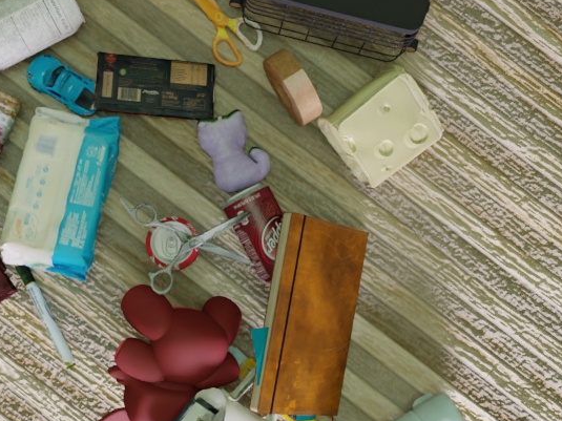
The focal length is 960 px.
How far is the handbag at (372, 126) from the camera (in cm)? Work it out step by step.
Endpoints: (341, 158), (425, 95)
Actual size ≈ 13.0 cm
Apparent size = √((425 − 341)² + (158 − 95)²) = 105 px
Depth = focal length × actual size ÷ apparent size = 960 × 13.0 ÷ 105 = 118.9 cm
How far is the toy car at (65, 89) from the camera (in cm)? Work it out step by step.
Endpoints: (26, 71), (95, 112)
Actual size ≈ 10.2 cm
Apparent size = √((95 − 26)² + (112 − 71)²) = 80 px
Depth = focal length × actual size ÷ apparent size = 960 × 10.2 ÷ 80 = 122.4 cm
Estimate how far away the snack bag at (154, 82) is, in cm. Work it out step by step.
Endpoints: (94, 81), (213, 92)
Actual size ≈ 15.0 cm
Apparent size = √((213 − 94)² + (92 − 81)²) = 120 px
Depth = focal length × actual size ÷ apparent size = 960 × 15.0 ÷ 120 = 120.0 cm
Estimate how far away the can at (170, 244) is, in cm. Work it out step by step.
Endpoints: (145, 249), (199, 249)
Actual size ≈ 6.5 cm
Apparent size = 199 − 145 = 54 px
Depth = focal length × actual size ÷ apparent size = 960 × 6.5 ÷ 54 = 115.6 cm
